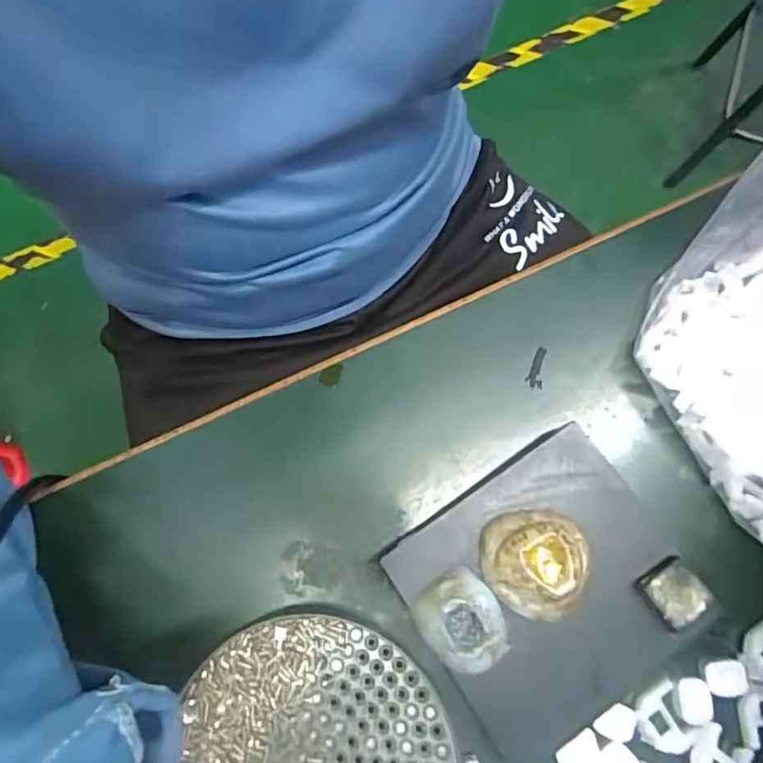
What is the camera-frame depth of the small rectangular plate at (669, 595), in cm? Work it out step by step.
Opposite edges: (652, 568), (699, 622)
Real span parallel to the image plane: about 2.8 cm
Span in pixels = sqrt((699 - 652)^2 + (622 - 568)^2) = 72 px
Focal length: about 560 px
Depth = focal length * real span / span in pixels = 560 * 2.8 / 72 = 21.8 cm
